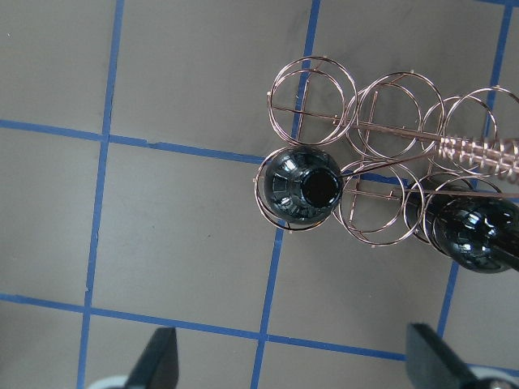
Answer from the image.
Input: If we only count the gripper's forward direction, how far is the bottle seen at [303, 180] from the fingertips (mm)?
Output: 84 millimetres
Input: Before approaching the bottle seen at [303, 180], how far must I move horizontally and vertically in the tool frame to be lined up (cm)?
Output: 1.5 centimetres right, then 6.0 centimetres up
